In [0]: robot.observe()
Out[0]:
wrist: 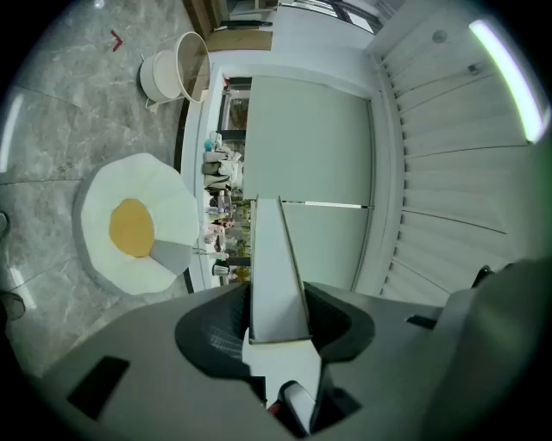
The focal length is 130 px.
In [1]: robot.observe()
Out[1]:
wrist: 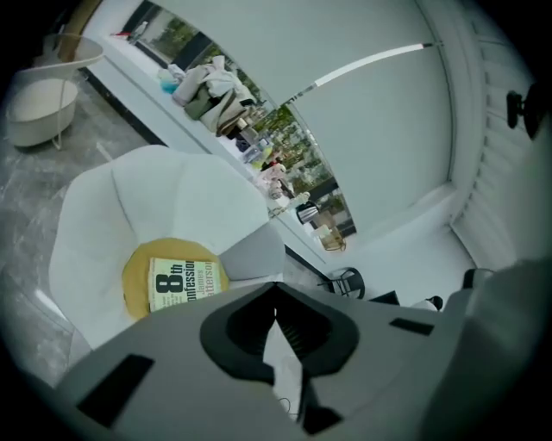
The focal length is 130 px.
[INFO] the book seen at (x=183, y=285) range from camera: 321 mm.
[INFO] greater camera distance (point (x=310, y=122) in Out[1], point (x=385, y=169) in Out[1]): Point (x=385, y=169) in Out[1].
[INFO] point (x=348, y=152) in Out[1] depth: 873 mm.
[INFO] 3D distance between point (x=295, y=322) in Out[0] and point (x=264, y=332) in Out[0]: 19 mm.
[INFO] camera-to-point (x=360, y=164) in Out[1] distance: 926 mm.
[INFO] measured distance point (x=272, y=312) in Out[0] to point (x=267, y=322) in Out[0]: 7 mm.
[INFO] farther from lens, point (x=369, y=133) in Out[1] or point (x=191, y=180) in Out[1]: Point (x=369, y=133) in Out[1].
